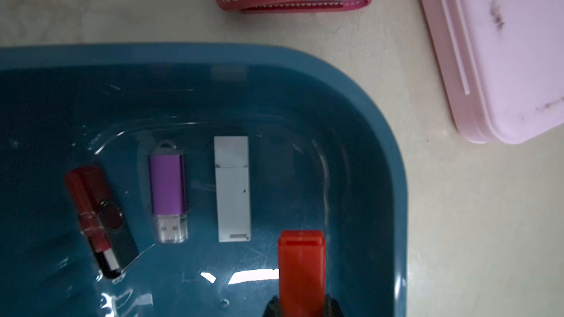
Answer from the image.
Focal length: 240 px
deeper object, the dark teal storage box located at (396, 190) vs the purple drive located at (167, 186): purple drive
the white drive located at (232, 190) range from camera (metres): 0.134
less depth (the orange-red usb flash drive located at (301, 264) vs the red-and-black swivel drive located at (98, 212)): orange-red usb flash drive
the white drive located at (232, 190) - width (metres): 0.018
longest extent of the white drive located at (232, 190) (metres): 0.056
